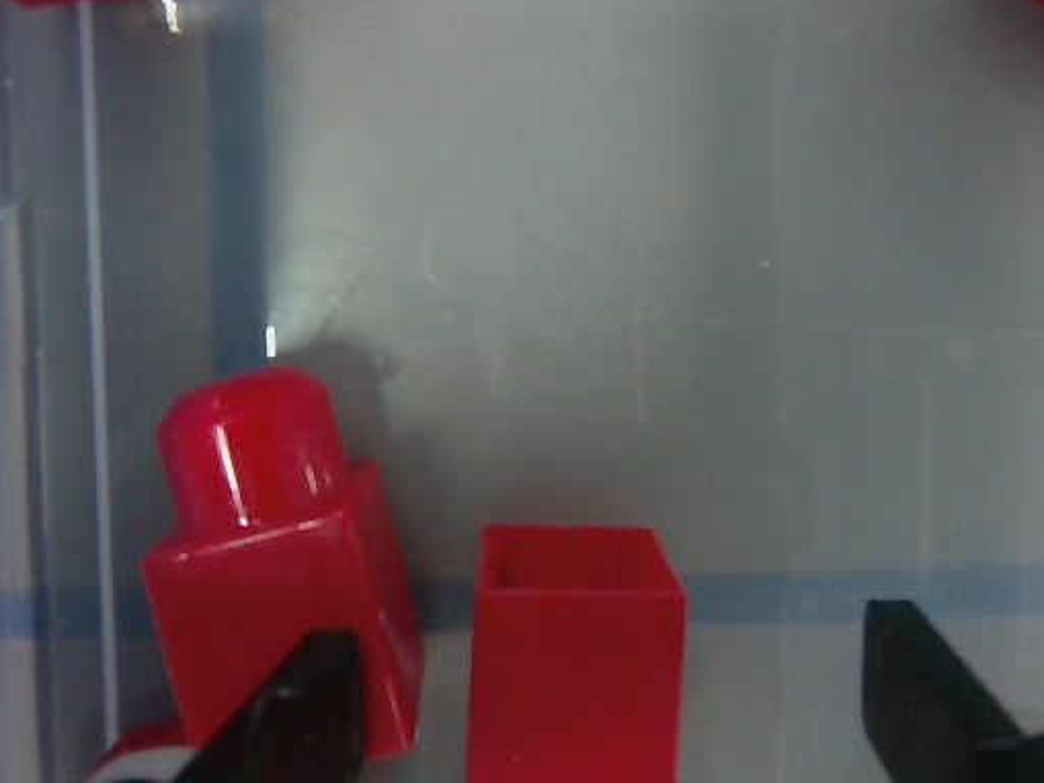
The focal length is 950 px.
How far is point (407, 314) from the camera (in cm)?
17.3
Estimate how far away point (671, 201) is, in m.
0.17
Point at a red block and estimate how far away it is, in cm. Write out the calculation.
Position in the image: (579, 624)
Edge pixels: (472, 651), (681, 662)
Span in the image = sqrt((681 - 472)^2 + (662 - 651)^2) = 209 px
Real span: about 3.0 cm
Depth = focal length * real span / span in the image = 950 * 3.0 / 209 = 13.6 cm
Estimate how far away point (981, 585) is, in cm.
18.1
